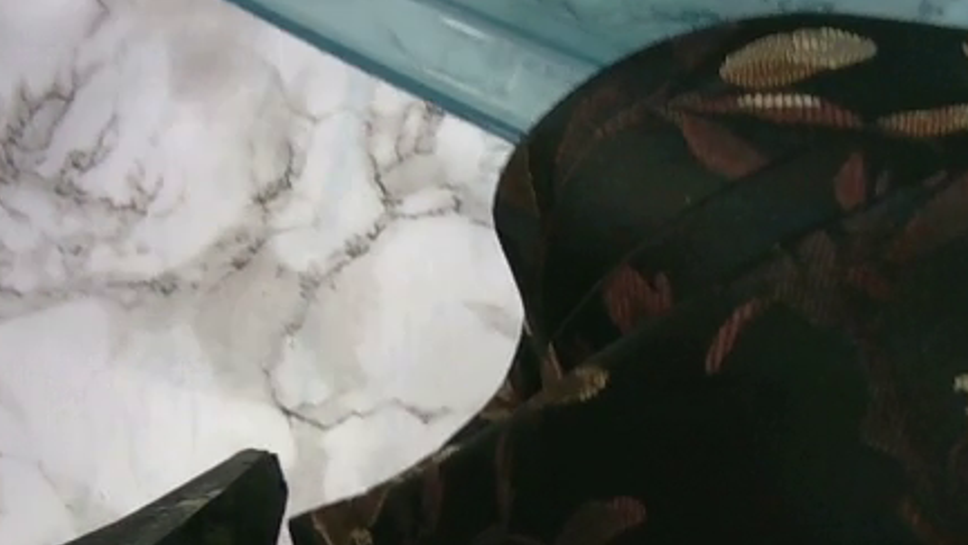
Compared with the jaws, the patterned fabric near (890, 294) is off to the right.
